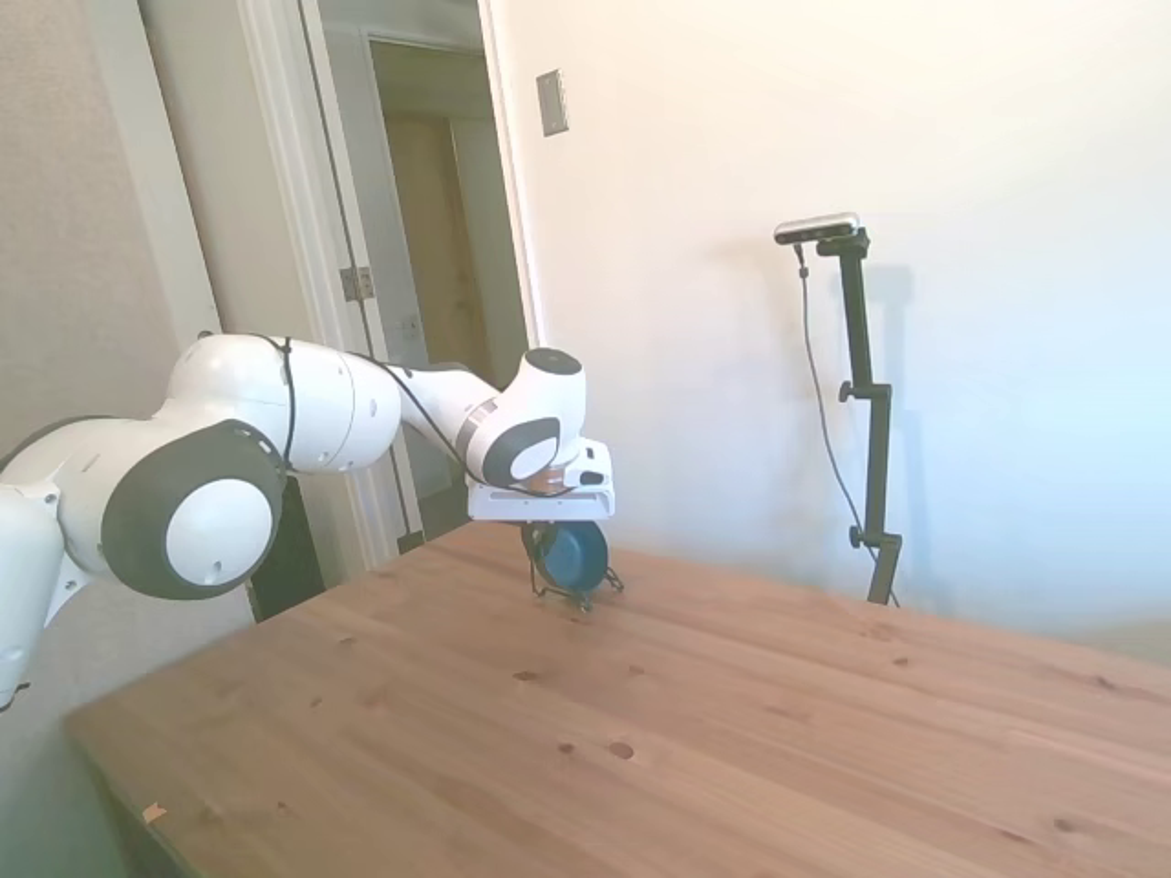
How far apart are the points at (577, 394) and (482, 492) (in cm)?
20.1
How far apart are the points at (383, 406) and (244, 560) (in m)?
0.189
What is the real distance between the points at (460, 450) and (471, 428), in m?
0.030
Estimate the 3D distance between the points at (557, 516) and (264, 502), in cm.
53.4
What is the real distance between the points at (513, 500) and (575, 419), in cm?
16.3
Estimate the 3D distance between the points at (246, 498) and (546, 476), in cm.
46.8
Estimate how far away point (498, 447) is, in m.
0.780
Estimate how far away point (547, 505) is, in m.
0.964
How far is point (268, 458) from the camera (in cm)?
50.9
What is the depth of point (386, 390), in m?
0.626
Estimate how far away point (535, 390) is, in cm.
81.0
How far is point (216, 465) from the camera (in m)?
0.450
